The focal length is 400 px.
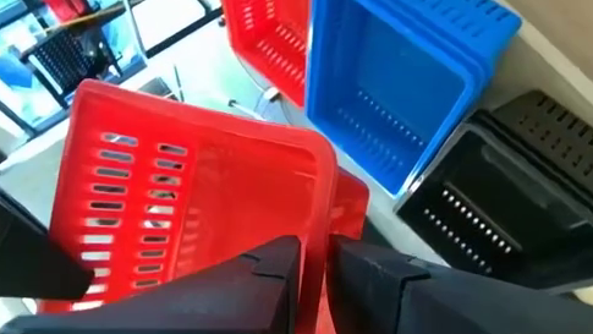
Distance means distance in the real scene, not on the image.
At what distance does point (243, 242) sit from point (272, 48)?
0.274 meters

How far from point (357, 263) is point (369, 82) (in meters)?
0.316

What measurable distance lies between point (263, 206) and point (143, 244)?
0.055 metres

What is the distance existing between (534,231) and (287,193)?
0.270 metres

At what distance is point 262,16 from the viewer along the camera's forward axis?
396 mm

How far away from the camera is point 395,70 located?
1.145 feet

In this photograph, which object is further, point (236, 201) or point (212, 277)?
point (236, 201)

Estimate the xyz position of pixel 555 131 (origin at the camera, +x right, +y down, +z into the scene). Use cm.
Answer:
(15.9, -2.1, 25.0)

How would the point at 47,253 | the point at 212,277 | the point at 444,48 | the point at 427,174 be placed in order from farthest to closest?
the point at 427,174 > the point at 444,48 > the point at 47,253 > the point at 212,277

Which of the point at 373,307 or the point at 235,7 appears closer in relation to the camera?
the point at 373,307

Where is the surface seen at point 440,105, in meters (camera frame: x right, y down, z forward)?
(0.120, -0.051, 0.339)

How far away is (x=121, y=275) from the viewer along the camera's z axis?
163 mm

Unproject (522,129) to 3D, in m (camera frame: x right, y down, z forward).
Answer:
(0.135, -0.022, 0.244)

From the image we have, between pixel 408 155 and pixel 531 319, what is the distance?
0.332m

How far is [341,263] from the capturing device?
8.7 centimetres

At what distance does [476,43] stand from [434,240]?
0.656ft

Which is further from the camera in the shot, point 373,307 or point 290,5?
point 290,5

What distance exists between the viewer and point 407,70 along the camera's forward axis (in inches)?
13.40

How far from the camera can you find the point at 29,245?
131mm

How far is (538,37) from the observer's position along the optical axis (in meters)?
0.265

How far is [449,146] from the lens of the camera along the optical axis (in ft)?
0.919

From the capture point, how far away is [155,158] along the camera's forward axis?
0.160 meters

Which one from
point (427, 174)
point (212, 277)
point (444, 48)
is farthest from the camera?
point (427, 174)
